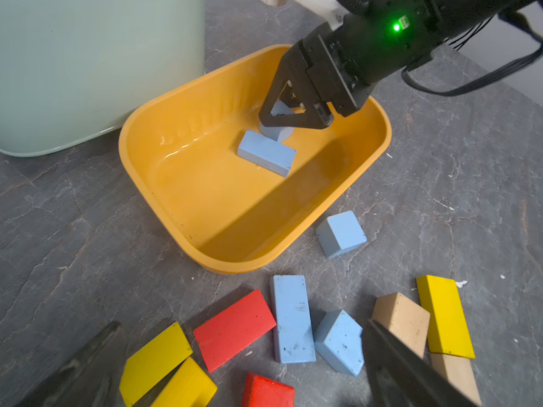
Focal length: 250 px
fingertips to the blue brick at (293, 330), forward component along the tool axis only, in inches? 2.7
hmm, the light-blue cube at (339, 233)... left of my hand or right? right
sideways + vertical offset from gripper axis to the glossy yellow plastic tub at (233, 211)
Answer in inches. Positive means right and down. (-0.4, +2.0)
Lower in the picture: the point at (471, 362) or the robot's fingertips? the point at (471, 362)
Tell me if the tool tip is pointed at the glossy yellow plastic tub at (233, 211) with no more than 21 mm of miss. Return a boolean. false
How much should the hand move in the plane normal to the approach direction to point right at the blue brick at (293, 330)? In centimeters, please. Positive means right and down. (+4.1, +10.1)
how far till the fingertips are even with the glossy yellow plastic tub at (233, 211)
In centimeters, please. 15.1
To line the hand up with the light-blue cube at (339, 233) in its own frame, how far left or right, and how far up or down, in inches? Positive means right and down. (+3.5, +2.2)
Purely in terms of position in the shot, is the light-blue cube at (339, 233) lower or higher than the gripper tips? higher
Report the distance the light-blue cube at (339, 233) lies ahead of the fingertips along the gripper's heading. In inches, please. 4.9
